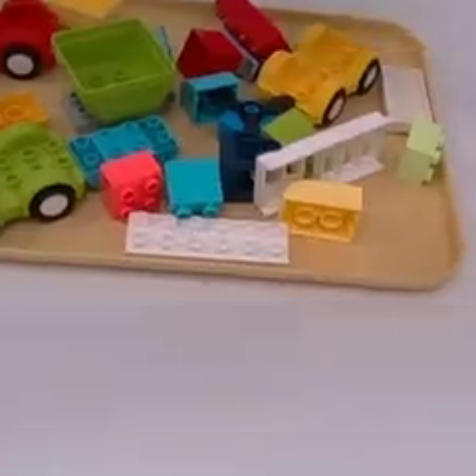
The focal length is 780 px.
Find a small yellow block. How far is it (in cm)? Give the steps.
Location: (78, 4)
Edge pixels: (48, 3), (119, 3)
Size in pixels = 119 - 48 = 71 px
Physical size ≈ 5.2 cm
Depth = focal length * physical size / size in pixels = 780 * 5.2 / 71 = 57.1 cm
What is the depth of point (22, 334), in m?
0.421
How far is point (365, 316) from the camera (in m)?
0.457
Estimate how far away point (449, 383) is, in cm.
43.5
